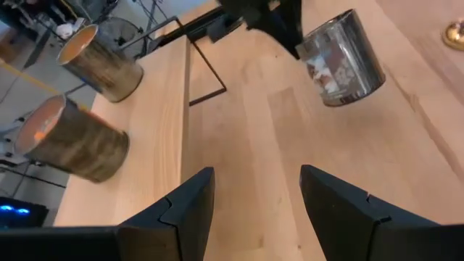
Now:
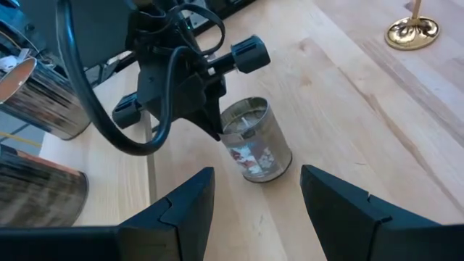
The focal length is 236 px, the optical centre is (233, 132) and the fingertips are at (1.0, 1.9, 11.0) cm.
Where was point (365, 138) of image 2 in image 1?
[398, 137]
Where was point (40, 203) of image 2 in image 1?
[91, 151]
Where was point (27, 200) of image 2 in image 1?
[81, 146]
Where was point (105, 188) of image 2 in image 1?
[143, 149]
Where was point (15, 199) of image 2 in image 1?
[73, 144]
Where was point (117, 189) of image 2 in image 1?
[154, 153]
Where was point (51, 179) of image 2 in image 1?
[100, 132]
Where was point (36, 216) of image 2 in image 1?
[87, 162]
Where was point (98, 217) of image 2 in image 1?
[134, 173]
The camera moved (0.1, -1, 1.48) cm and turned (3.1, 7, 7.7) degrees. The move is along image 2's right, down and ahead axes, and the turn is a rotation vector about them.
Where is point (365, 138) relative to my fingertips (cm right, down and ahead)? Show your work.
Same point in image 1: (398, 137)
Lens distortion: small
Without the rotation = (398, 137) rotated by (-3.1, -7, -7.7) degrees = (358, 130)
Shift in y = 130 - 138 = -8 px, too small to triangulate
Estimated depth: about 31.5 cm
Right of the camera = (x - centre x) * depth / focal length = (365 - 233) * 31.5 / 236 = 17.6 cm
Down from the camera = (y - centre y) * depth / focal length = (138 - 132) * 31.5 / 236 = 0.8 cm
From the fingertips = (right, down, depth) - fingertips = (17.6, 0.8, 31.5) - (1.0, 1.9, 11.0) = (16.6, -1.1, 20.5) cm
Between the fingers? no
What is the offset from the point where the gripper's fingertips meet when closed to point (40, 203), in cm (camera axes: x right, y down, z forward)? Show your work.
Same point in image 1: (91, 151)
Lens distortion: small
Without the rotation = (91, 151) rotated by (-3.1, -7, -7.7) degrees = (52, 189)
Shift in y = 189 - 203 = -14 px
Pixels from centre = 189 - 132 = 57 px
Depth = (focal length * move down - pixels from centre * move ahead) / shift = (236 * (-1) - 57 * 1.48) / (-14) = (-236 - 84.36) / (-14) = -320.36 / (-14) = 22.9 cm
Right of the camera: about -19.1 cm
Down from the camera: about 7.0 cm
From the fingertips = (right, down, depth) - fingertips = (-19.1, 7.0, 22.9) - (1.0, 1.9, 11.0) = (-20.1, 5.1, 11.9) cm
Between the fingers? no
